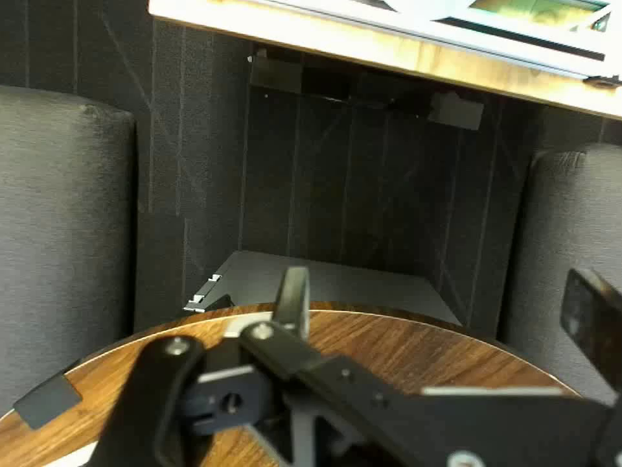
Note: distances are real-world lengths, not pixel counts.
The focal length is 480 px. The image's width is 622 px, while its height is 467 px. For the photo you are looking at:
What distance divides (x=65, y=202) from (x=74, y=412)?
81.8 cm

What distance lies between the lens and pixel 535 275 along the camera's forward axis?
1229 millimetres

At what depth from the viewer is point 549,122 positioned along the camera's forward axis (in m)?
1.422

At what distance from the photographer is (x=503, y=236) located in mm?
1481

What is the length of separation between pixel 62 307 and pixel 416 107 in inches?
42.66

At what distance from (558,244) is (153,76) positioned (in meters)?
1.219

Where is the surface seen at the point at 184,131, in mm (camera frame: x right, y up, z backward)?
(-377, 308, -1466)

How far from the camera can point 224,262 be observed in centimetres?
153.7

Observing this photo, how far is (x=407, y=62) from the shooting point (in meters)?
0.591

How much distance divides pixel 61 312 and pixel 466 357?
1.048m

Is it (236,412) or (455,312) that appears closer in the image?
(236,412)

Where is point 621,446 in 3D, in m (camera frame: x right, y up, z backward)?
(0.047, -0.032, -0.069)

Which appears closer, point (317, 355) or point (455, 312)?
point (317, 355)

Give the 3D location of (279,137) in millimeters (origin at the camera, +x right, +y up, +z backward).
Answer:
(-93, 292, -1454)

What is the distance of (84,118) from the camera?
1.092 m

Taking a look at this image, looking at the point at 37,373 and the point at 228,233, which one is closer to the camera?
the point at 37,373

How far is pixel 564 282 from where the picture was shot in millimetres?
1142

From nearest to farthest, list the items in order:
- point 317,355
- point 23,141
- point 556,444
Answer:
point 556,444 < point 317,355 < point 23,141

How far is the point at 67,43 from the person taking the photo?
1437 millimetres

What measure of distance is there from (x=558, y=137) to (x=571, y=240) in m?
0.473

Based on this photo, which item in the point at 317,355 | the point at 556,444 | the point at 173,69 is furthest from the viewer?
the point at 173,69

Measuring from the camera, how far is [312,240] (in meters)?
1.511

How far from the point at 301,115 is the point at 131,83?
1.667ft
